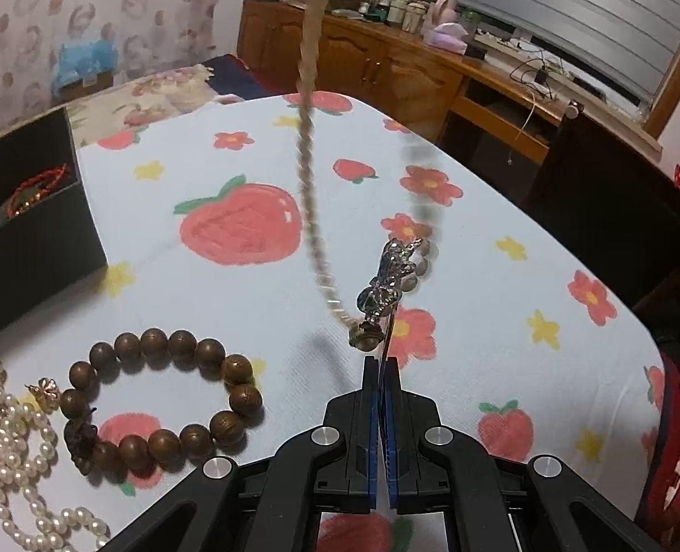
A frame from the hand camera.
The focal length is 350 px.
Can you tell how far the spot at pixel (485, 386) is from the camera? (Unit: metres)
Estimated at 0.165 m.
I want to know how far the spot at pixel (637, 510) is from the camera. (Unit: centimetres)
Its depth is about 11.5 cm.
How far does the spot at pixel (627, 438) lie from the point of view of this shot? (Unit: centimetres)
15.0 cm, roughly.
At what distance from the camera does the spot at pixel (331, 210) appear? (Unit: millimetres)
Approximately 231 mm.
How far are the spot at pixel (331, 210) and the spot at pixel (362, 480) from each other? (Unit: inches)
Roughly 7.3 in in a straight line.
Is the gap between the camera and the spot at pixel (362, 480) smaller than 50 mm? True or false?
False
